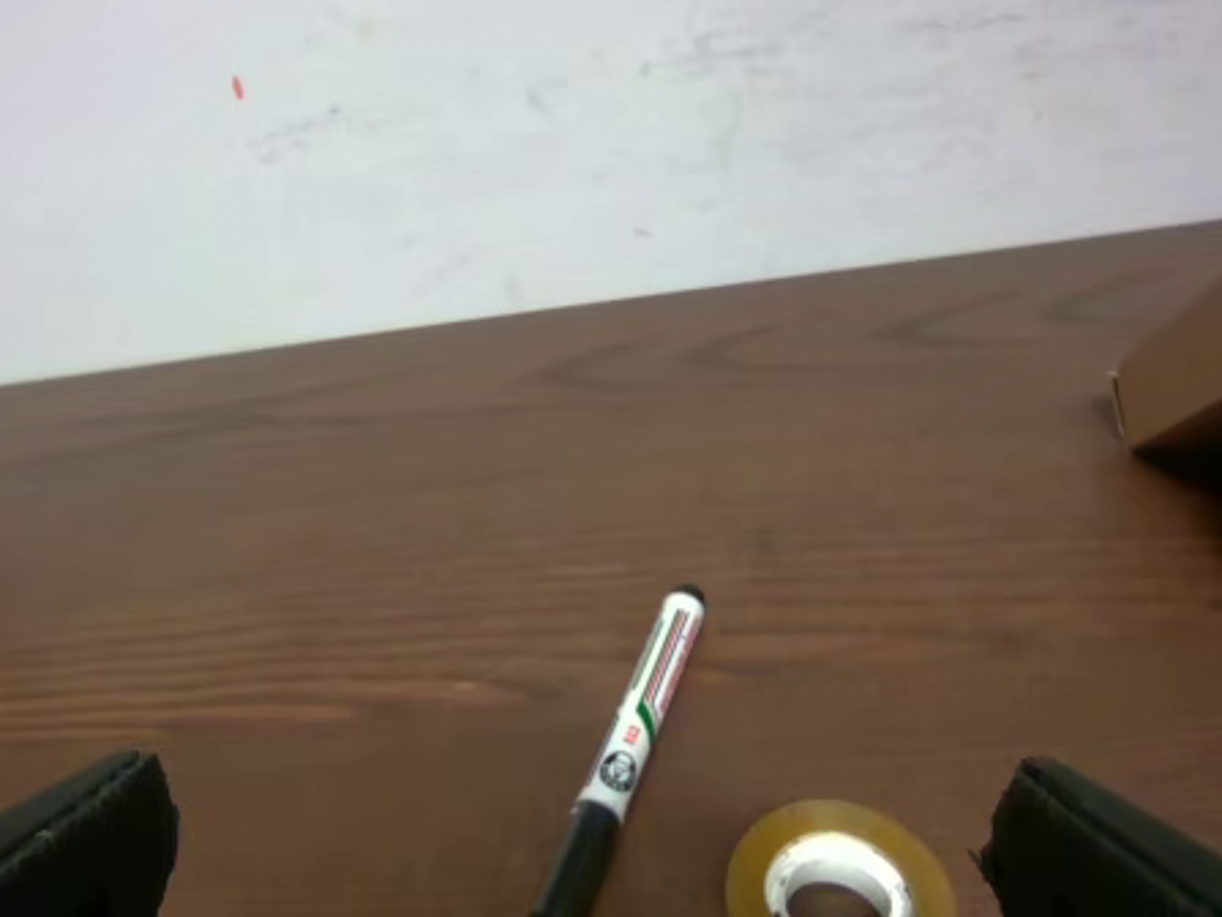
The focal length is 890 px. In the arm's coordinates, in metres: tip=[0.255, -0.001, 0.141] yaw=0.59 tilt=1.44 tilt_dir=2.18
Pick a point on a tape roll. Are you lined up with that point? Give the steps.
Tape roll: at (825, 844)
Going straight down, the gripper lands: below the image
Error right in the image ≈ 0.050 m
Error up in the image ≈ 0.081 m
Image right, in the arm's axes = (cos(yaw), sin(yaw)) = (cos(0.59), sin(0.59)) = (0.831, 0.556)
Image up, in the arm's axes = (-sin(yaw), cos(yaw)) = (-0.556, 0.831)
Move = error right · image right + error up · image up = 0.050 · (0.831, 0.556) + 0.081 · (-0.556, 0.831) = (-0.003, 0.095) m
Target = tip + move = (0.255, -0.001) + (-0.003, 0.095) = (0.252, 0.094) m
Length of the move = √((-0.003)² + 0.095²) = 0.095 m
Lined up (within 0.02 m)? 0.095 ≥ 0.02, so no
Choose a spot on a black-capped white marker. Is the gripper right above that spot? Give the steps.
Black-capped white marker: at (601, 809)
Going straight down, the gripper lands: below the image
Error right in the image ≈ -0.010 m
Error up in the image ≈ 0.103 m
Image right, in the arm's axes = (cos(yaw), sin(yaw)) = (cos(0.59), sin(0.59)) = (0.831, 0.556)
Image up, in the arm's axes = (-sin(yaw), cos(yaw)) = (-0.556, 0.831)
Move = error right · image right + error up · image up = -0.010 · (0.831, 0.556) + 0.103 · (-0.556, 0.831) = (-0.066, 0.080) m
Target = tip + move = (0.255, -0.001) + (-0.066, 0.080) = (0.189, 0.079) m
Length of the move = √((-0.066)² + 0.080²) = 0.104 m
Lined up (within 0.02 m)? 0.104 ≥ 0.02, so no
